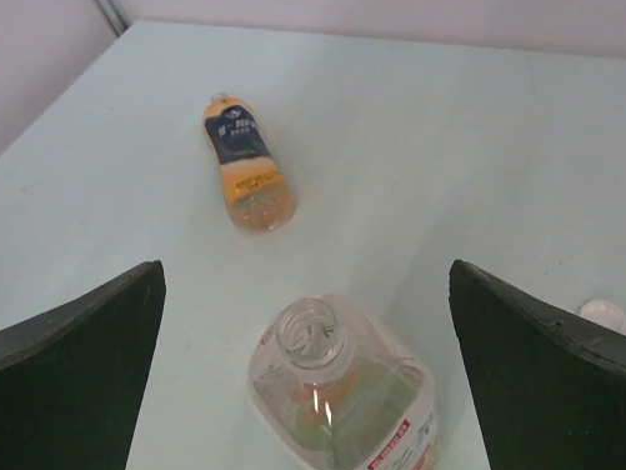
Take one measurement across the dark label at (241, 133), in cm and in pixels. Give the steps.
Actual span ≈ 5.1 cm
Edge pixels: (214, 145), (256, 128)
Apparent span = √((256 - 214)² + (145 - 128)²) = 45 px
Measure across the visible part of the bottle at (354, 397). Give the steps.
Actual span ≈ 6.9 cm
Edge pixels: (295, 457), (405, 347)
Apparent span = √((405 - 295)² + (457 - 347)²) = 156 px
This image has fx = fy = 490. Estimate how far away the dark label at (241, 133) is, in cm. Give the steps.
Depth = focal length · actual span / apparent span = 490 · 5.1 / 45 = 55.5 cm
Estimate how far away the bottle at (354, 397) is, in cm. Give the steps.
Depth = focal length · actual span / apparent span = 490 · 6.9 / 156 = 21.7 cm
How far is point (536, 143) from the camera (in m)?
0.488
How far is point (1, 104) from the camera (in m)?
0.766
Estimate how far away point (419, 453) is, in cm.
25.7
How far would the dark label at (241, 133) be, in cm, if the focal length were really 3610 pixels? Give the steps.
Depth = focal length · actual span / apparent span = 3610 · 5.1 / 45 = 409.1 cm
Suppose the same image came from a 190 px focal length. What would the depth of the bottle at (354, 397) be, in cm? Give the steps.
Depth = focal length · actual span / apparent span = 190 · 6.9 / 156 = 8.4 cm
